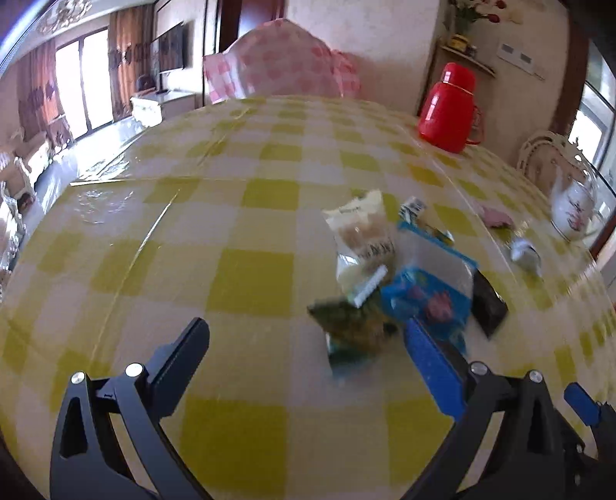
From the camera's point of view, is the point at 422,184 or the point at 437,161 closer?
the point at 422,184

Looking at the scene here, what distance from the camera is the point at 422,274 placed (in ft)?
0.451

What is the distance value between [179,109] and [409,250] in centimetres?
306.3

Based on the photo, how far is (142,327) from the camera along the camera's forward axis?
0.125m

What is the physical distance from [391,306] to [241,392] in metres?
0.101

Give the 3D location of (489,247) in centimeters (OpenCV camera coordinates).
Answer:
(22.9, -0.7, 23.4)

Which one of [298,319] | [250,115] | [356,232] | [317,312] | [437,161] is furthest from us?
[250,115]

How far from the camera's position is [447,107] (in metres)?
0.418

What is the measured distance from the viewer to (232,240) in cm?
19.0

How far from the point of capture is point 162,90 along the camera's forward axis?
2603 millimetres

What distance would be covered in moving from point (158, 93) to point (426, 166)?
408.0 cm

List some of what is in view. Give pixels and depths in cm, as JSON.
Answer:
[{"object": "yellow-checked table", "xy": [250, 277], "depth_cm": 16.7}, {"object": "pink-checked cover", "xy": [281, 62], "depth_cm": 81.6}, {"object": "cream packet", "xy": [362, 239], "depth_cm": 17.2}]

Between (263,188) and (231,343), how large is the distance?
0.169m

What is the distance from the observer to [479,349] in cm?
14.2

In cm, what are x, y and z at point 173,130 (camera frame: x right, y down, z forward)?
(-26.5, -24.4, 37.0)

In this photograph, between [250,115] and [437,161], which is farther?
[250,115]

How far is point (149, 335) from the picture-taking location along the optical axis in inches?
4.85

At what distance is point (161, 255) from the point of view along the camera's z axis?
16.8cm
